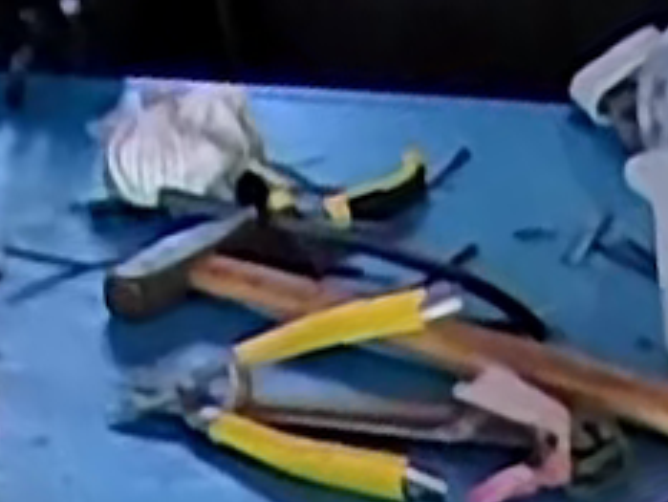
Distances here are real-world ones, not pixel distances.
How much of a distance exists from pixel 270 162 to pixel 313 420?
23.5 centimetres

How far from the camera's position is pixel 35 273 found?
77.4 cm

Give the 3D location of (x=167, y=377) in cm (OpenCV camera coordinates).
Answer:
(-6.2, 4.7, 69.6)

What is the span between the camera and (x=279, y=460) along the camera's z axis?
651mm

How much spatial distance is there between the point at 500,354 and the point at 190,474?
13.4cm

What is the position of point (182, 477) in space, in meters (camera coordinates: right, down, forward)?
(-0.052, 0.077, 0.635)

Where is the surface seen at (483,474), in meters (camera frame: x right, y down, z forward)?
(0.052, 0.077, 0.638)

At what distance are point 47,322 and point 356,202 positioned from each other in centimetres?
16.0

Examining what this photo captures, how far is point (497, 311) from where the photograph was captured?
74.1 cm

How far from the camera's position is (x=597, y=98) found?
1014 millimetres

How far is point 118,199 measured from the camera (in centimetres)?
83.0

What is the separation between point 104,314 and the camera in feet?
2.434

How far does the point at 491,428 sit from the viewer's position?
2.182ft

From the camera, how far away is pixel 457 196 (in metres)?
0.876

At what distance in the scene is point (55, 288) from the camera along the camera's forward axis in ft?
2.519
